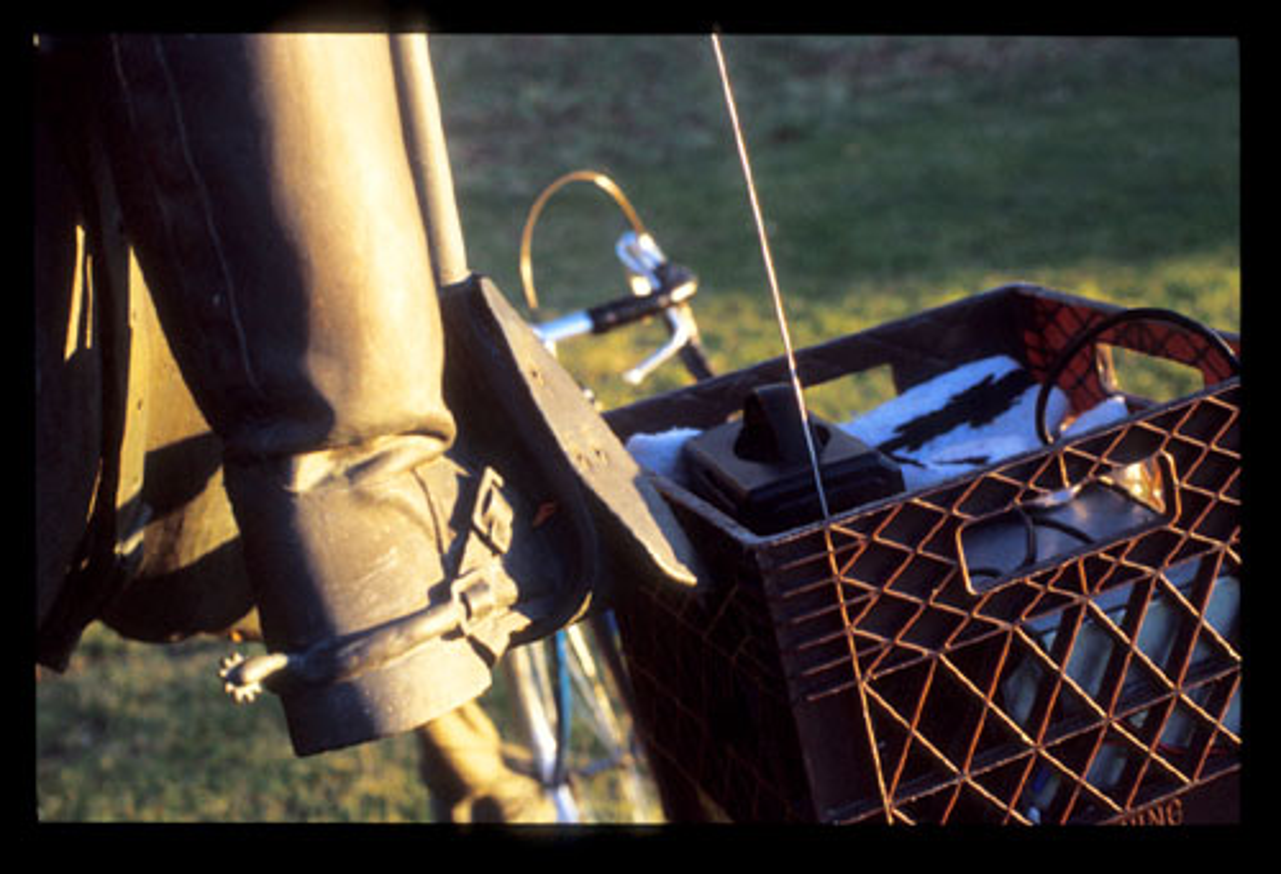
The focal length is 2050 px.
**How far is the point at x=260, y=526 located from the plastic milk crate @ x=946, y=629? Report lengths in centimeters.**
44.0

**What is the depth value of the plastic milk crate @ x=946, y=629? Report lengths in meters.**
1.317

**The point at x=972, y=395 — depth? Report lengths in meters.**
1.588

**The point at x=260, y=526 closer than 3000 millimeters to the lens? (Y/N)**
Y

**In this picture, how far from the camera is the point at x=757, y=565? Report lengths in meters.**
1.265

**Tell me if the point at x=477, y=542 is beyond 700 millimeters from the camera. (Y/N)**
Y

